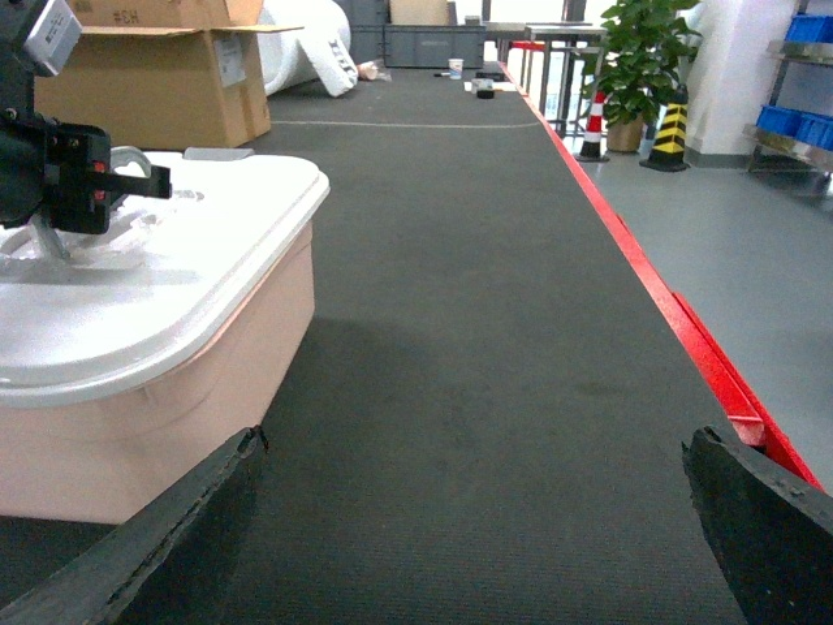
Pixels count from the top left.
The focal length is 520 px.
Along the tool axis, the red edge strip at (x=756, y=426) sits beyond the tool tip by 0.26 m.
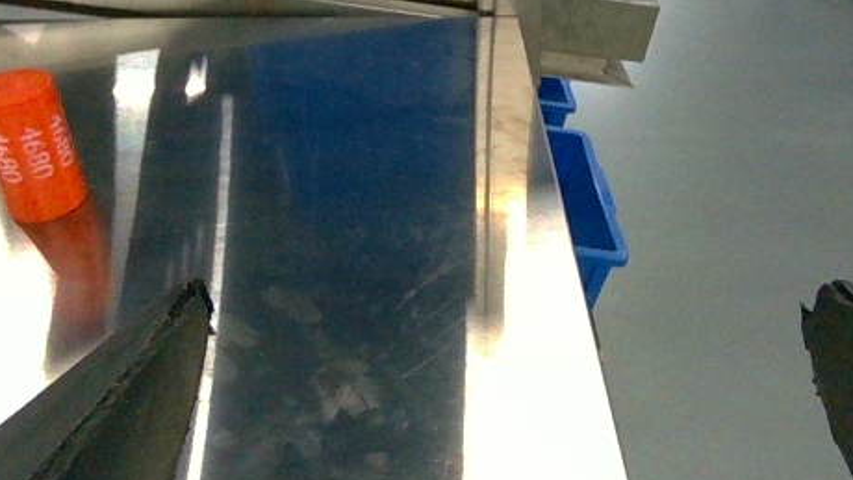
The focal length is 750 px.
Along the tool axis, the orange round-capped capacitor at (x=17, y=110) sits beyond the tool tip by 0.28 m.
